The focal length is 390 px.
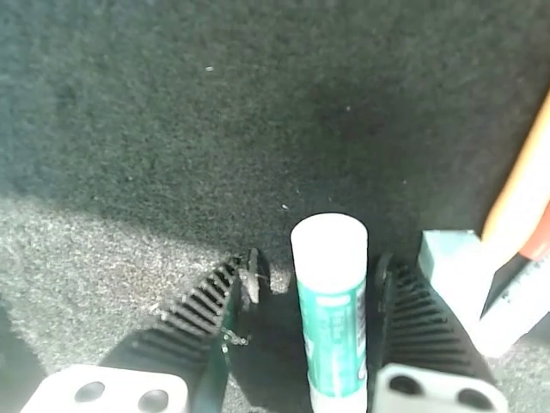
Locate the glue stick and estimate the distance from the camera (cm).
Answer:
(331, 297), 10.5 cm

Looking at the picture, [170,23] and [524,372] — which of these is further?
[524,372]

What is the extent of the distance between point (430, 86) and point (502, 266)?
6.1 cm

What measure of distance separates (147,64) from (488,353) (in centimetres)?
14.0

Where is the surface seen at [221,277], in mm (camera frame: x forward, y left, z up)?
(118, 20, -21)

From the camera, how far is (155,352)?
0.093 meters

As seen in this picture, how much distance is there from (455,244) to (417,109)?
43 millimetres

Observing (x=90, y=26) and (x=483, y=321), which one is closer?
(x=90, y=26)

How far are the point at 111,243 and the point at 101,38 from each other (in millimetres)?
62

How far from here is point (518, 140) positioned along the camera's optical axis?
10.0 cm

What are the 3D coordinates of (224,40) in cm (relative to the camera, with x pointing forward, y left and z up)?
(9.2, 1.5, 3.9)

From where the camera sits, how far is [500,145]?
0.332ft

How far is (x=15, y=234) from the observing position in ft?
0.412

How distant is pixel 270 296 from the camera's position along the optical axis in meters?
0.131

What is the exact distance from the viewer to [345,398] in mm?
125

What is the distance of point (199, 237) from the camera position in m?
0.121

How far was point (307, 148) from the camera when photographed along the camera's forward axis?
10.3 cm
